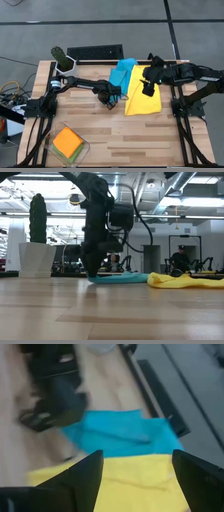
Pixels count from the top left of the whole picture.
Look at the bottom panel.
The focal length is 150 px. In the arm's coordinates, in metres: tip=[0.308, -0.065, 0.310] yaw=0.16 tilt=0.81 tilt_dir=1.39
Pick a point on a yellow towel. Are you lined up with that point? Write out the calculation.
Yellow towel: pixel (127, 477)
Going straight down, the gripper lands at: (86, 481)
Offset right in the image ~ 0.113 m
Offset up in the image ~ 0.013 m
Image right, in the arm's axes = (cos(yaw), sin(yaw)) = (cos(0.16), sin(0.16)) = (0.987, 0.159)
Image up, in the arm's axes = (-sin(yaw), cos(yaw)) = (-0.159, 0.987)
Move = offset right * image right + offset up * image up = 0.113 * (0.987, 0.159) + 0.013 * (-0.159, 0.987) = (0.109, 0.031) m
New position = tip + move = (0.308, -0.065) + (0.109, 0.031) = (0.417, -0.034) m
Length of the move = sqrt(0.109**2 + 0.031**2) = 0.113 m
Lined up (within 0.02 m)? 0.113 >= 0.02, so no
